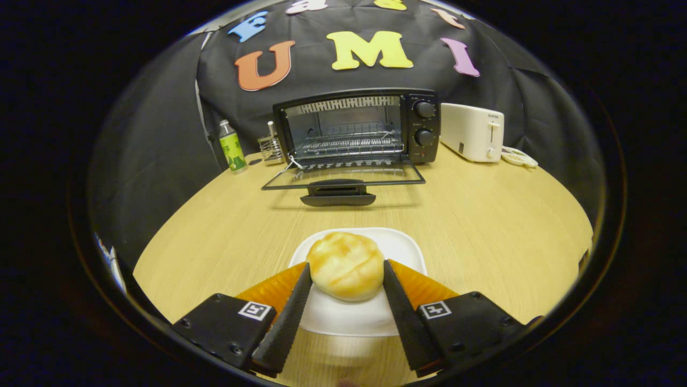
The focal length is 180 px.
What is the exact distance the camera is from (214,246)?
0.672 ft

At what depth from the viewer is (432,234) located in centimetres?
19.1

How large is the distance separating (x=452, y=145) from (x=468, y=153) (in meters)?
0.081

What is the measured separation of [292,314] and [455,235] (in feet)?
0.647

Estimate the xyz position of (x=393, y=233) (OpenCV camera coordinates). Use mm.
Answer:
(53, 43, 195)

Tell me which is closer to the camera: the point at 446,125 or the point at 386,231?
the point at 386,231

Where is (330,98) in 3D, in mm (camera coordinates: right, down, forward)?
(-33, -223, 278)

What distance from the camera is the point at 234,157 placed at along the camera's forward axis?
456mm

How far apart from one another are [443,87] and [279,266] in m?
0.874

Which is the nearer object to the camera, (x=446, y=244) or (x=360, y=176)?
(x=446, y=244)

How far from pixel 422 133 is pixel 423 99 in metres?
0.078

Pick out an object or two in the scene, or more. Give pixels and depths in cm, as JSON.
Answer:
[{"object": "black toaster oven", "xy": [357, 129], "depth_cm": 51.7}, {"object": "square white plate", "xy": [400, 244], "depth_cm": 18.3}, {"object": "round golden bun", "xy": [346, 265], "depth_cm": 13.0}]

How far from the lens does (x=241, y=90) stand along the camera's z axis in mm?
528

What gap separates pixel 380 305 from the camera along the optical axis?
4.88 inches

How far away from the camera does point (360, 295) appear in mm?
118

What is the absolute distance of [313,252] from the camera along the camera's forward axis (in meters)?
0.147

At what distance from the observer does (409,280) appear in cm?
10.7

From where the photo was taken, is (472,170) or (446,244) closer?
(446,244)
